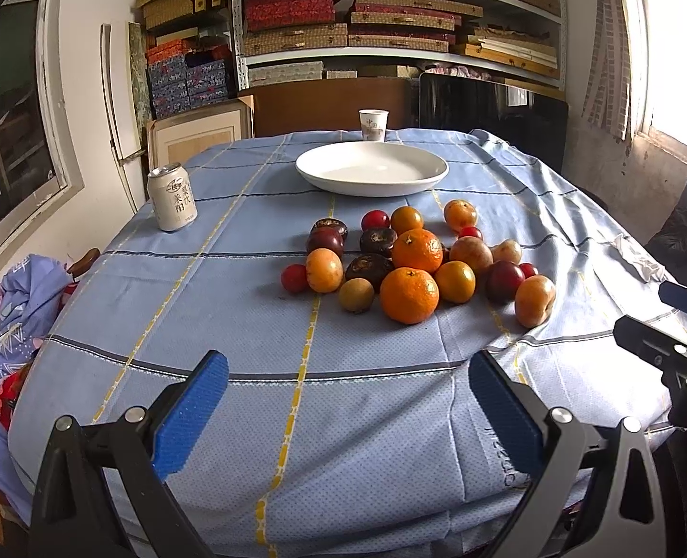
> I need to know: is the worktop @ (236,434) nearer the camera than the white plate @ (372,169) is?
yes
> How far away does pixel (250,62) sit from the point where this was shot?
1157 mm
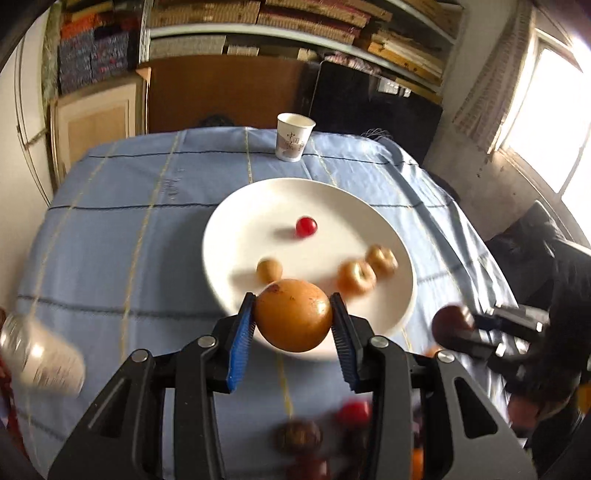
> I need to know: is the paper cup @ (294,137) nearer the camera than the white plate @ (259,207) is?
no
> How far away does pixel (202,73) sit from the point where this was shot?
828 mm
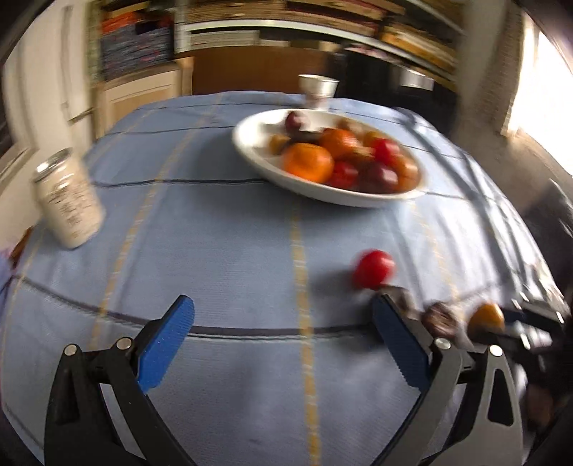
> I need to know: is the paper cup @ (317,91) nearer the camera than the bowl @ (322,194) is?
no
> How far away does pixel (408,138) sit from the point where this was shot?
430 mm
